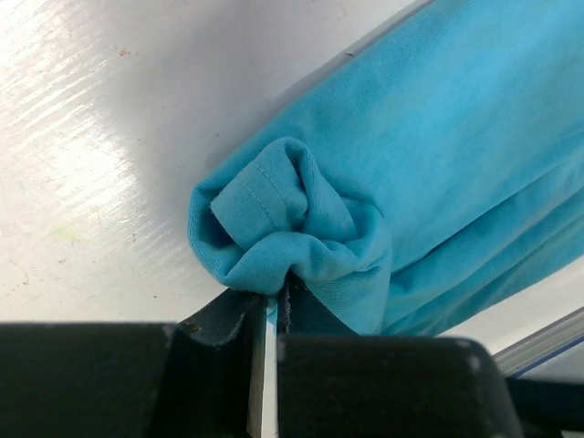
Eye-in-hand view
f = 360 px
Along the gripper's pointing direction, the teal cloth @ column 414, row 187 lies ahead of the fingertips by 0.023 metres.
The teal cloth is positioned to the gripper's right.
